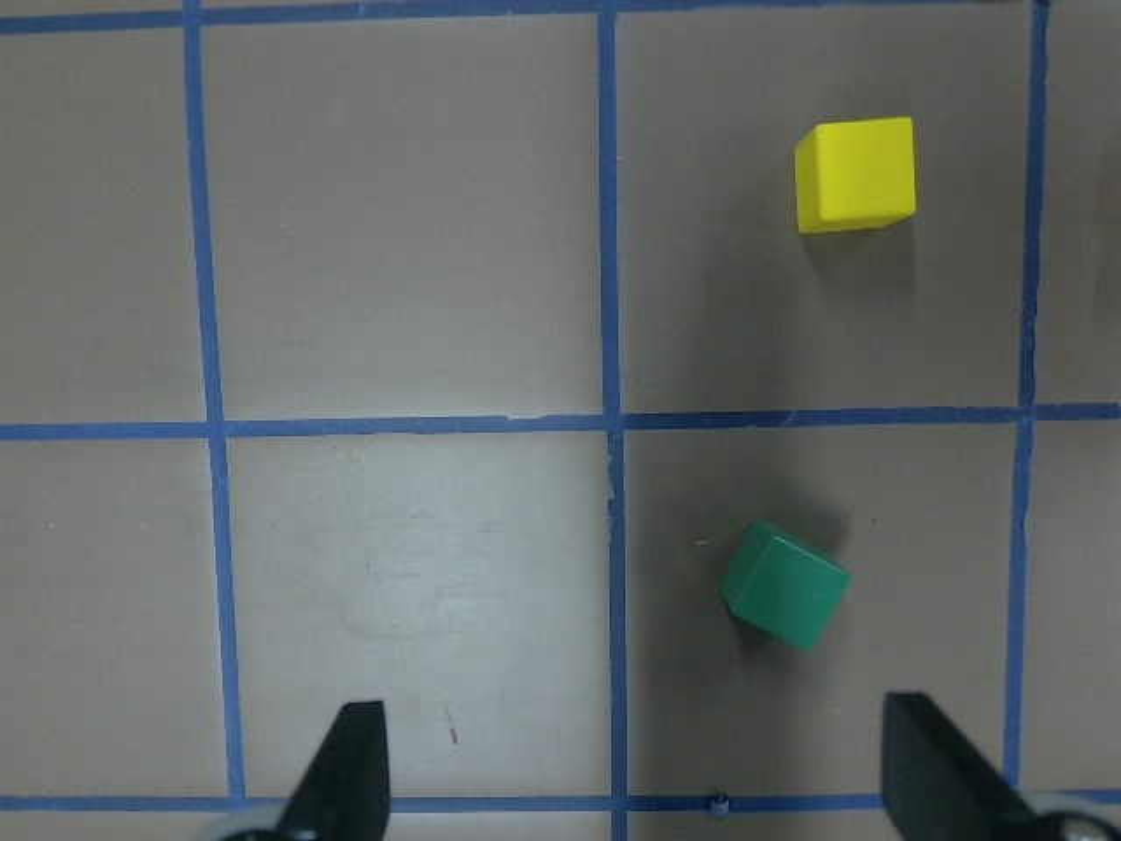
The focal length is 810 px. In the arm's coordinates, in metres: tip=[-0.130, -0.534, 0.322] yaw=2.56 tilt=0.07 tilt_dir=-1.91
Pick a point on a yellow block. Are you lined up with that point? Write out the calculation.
Yellow block: at (853, 167)
Where the gripper would land: (600, 495)
Gap right in the image ≈ 0.132 m
Gap up in the image ≈ 0.174 m
Image right, in the arm's axes = (cos(yaw), sin(yaw)) = (cos(2.56), sin(2.56)) = (-0.836, 0.549)
Image up, in the arm's axes = (-sin(yaw), cos(yaw)) = (-0.549, -0.836)
Move = gap right · image right + gap up · image up = 0.132 · (-0.836, 0.549) + 0.174 · (-0.549, -0.836) = (-0.206, -0.073) m
New position = tip + move = (-0.130, -0.534) + (-0.206, -0.073) = (-0.336, -0.607) m
Length of the move = √((-0.206)² + (-0.073)²) = 0.219 m
Lined up (within 0.02 m)? 0.219 ≥ 0.02, so no
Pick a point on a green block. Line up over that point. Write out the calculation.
Green block: at (780, 586)
Where the gripper would land: (600, 495)
Gap right in the image ≈ 0.094 m
Gap up in the image ≈ -0.043 m
Image right, in the arm's axes = (cos(yaw), sin(yaw)) = (cos(2.56), sin(2.56)) = (-0.836, 0.549)
Image up, in the arm's axes = (-sin(yaw), cos(yaw)) = (-0.549, -0.836)
Move = gap right · image right + gap up · image up = 0.094 · (-0.836, 0.549) + (-0.043) · (-0.549, -0.836) = (-0.055, 0.088) m
New position = tip + move = (-0.130, -0.534) + (-0.055, 0.088) = (-0.185, -0.446) m
Length of the move = √((-0.055)² + 0.088²) = 0.104 m
Lined up before moving (within 0.02 m)? 0.104 ≥ 0.02, so no
